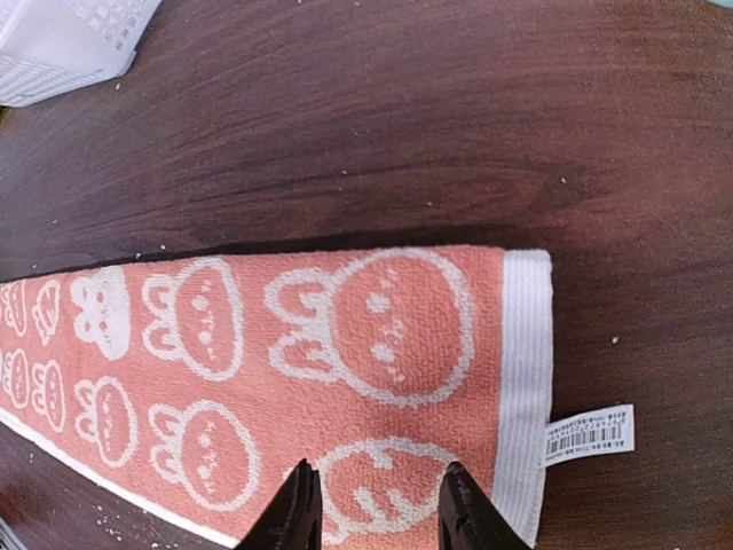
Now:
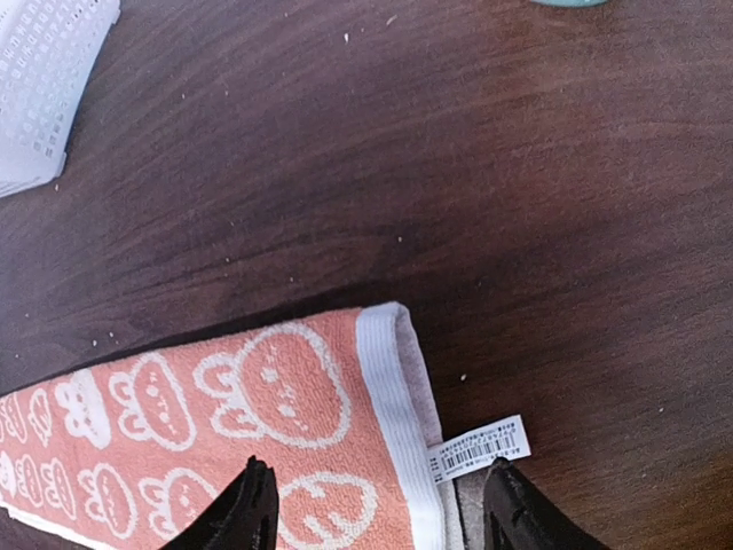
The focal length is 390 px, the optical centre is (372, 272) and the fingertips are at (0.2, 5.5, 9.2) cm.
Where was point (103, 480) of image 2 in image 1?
[105, 397]
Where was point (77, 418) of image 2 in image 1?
[90, 320]
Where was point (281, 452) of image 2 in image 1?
[353, 404]
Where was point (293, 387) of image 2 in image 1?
[406, 324]
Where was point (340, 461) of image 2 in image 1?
[430, 426]
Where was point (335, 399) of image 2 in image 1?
[455, 347]
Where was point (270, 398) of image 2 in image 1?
[368, 333]
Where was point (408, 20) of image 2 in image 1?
out of view
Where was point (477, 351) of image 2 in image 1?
[632, 313]
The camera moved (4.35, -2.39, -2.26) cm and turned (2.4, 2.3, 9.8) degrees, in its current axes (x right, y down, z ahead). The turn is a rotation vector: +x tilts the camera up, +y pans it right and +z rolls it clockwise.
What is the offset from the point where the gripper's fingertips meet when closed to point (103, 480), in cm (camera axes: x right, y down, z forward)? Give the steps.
In image 1: (105, 397)
Lens distortion: too large to triangulate
Depth ~ 17.6 cm
Right of the camera ~ -16.6 cm
Down from the camera ~ 12.8 cm
From the fingertips = (right, down, depth) - fingertips = (-16.6, 12.8, 17.6) - (0.2, 5.5, 9.2) = (-16.8, 7.3, 8.4) cm
Between the fingers? no
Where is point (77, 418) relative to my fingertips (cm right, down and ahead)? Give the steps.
In image 1: (90, 320)
Lens distortion: too large to triangulate
Depth ~ 18.4 cm
Right of the camera ~ -18.6 cm
Down from the camera ~ 9.2 cm
From the fingertips = (right, down, depth) - fingertips = (-18.6, 9.2, 18.4) - (0.2, 5.5, 9.2) = (-18.8, 3.7, 9.2) cm
Between the fingers? no
